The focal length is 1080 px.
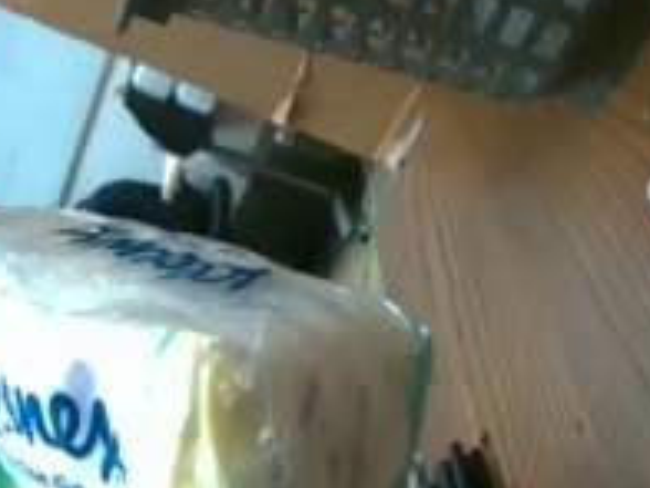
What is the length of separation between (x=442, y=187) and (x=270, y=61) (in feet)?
0.68

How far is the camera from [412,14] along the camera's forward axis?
0.62m

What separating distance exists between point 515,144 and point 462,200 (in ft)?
0.25

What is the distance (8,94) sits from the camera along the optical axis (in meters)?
3.67

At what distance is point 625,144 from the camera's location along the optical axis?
617 mm

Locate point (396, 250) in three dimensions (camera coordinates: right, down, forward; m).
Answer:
(0.061, 0.007, 0.950)

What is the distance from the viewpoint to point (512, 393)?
63.1 cm

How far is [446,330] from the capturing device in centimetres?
76.5

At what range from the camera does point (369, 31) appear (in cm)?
62.5

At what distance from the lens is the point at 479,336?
70.3cm

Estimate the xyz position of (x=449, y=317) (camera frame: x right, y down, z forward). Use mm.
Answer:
(87, 53, 767)

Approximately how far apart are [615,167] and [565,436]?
16.0 centimetres

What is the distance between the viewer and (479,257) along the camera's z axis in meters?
0.76

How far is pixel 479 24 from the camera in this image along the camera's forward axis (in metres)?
0.64

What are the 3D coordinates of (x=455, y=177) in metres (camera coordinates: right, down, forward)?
(0.102, -0.051, 0.868)
